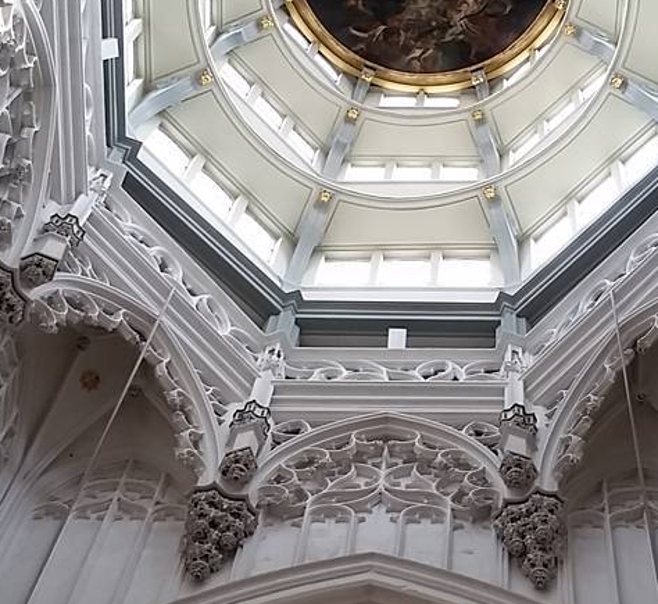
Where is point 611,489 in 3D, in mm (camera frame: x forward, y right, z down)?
(11632, 2823, 1869)

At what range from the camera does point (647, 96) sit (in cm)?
1601

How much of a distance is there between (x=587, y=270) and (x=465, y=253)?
12.4 ft

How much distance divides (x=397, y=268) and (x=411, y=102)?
3.74m

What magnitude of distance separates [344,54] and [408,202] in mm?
3434

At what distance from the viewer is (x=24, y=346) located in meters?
12.3

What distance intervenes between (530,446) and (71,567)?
14.6ft

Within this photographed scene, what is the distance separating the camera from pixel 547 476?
11.0m

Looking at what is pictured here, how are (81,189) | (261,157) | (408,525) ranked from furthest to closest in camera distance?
(261,157), (81,189), (408,525)

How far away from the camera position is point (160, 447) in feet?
41.8

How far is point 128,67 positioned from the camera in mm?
15187

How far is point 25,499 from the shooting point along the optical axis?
39.6ft

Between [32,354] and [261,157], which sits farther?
[261,157]

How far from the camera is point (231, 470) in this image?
11.3 meters

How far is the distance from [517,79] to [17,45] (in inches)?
399

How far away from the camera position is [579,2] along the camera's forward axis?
1831 centimetres

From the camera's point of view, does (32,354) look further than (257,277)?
No

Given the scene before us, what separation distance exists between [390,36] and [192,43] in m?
4.25

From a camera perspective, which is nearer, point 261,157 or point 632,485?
point 632,485

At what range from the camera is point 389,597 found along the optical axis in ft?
32.4

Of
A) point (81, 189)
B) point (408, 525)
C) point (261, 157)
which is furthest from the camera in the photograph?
point (261, 157)

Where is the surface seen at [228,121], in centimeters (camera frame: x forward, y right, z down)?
(1753, -147, -267)

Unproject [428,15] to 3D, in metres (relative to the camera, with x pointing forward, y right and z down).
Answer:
(19.94, 1.70, -4.87)
